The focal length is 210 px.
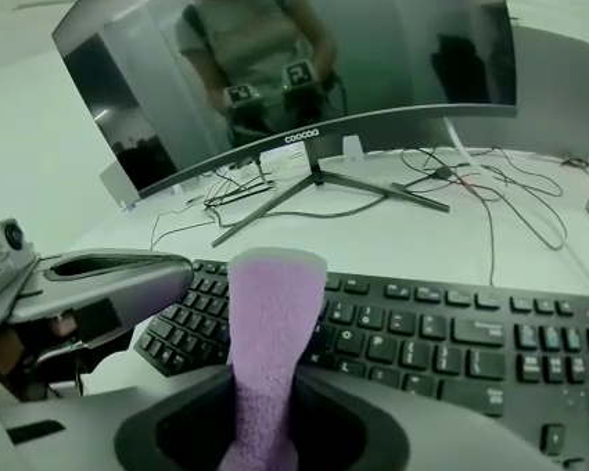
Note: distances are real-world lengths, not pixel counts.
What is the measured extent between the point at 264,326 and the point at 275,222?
240mm

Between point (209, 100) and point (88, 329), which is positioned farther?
point (209, 100)

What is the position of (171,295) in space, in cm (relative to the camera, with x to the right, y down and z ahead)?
(-7.3, 3.5, 10.6)

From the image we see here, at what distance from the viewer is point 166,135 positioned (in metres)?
0.27

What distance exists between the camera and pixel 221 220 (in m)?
0.39

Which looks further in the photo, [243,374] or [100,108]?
[100,108]

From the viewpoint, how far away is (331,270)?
0.21 meters

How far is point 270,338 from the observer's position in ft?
0.29

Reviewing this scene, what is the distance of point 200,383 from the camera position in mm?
67

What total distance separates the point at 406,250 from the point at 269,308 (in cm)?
17.0

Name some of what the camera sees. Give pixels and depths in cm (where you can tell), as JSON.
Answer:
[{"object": "purple fleecy cloth", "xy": [273, 312], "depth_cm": 9.5}, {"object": "black keyboard", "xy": [467, 353]}]

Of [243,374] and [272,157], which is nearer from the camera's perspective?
[243,374]

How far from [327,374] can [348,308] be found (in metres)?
0.06

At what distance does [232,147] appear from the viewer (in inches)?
11.21

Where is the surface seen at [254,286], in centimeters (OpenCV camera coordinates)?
(-2.0, 2.5, 10.1)

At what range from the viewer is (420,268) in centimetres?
18.4

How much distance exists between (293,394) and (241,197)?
1.431ft

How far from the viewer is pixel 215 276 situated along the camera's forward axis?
20.2cm
